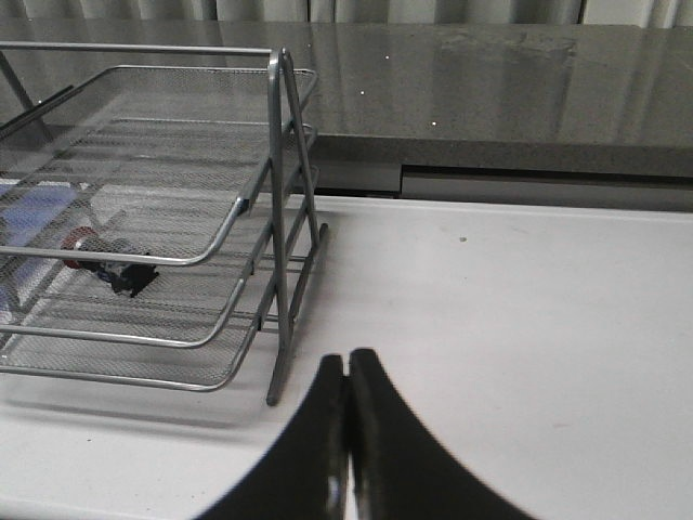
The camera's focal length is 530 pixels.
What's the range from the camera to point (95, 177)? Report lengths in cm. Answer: 48.7cm
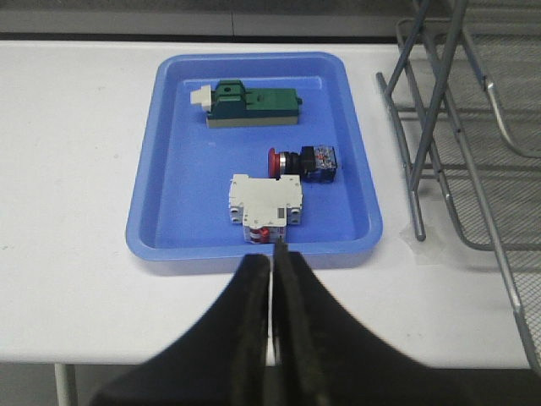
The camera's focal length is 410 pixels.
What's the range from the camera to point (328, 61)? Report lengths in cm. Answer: 58.6cm
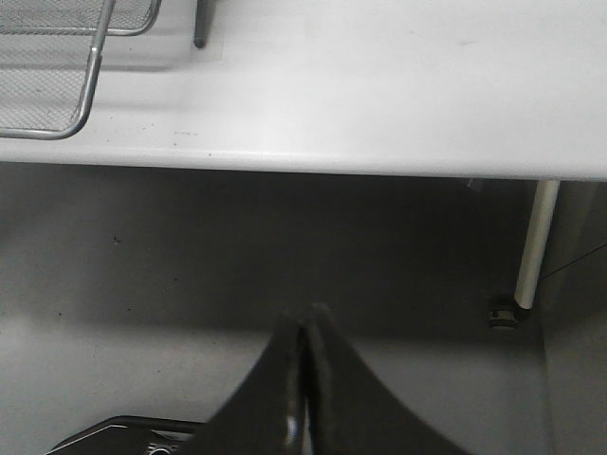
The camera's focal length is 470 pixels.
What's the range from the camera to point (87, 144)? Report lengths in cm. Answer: 40.6cm
